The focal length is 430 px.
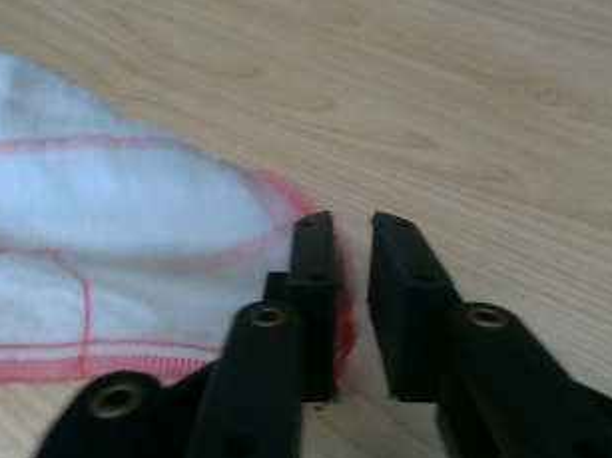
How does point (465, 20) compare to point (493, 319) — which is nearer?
point (493, 319)

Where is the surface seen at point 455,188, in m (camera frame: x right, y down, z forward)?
(0.062, -0.017, 0.180)

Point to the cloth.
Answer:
(66, 222)

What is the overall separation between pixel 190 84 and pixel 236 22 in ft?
0.175

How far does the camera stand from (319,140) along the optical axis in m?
0.193

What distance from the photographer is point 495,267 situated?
16.1 cm

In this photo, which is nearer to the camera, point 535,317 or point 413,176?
point 535,317

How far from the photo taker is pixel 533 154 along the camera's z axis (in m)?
0.190

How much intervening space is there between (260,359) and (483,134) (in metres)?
0.171

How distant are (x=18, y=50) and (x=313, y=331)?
235 mm

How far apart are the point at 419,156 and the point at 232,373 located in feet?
0.494

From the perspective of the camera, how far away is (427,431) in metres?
0.132

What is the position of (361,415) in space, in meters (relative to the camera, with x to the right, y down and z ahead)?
(0.017, 0.058, 0.134)

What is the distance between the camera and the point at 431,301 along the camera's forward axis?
0.076 m

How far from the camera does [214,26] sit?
9.25 inches

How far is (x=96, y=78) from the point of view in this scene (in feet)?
0.695

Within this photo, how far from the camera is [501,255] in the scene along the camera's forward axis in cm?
16.4

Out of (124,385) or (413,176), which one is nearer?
(124,385)
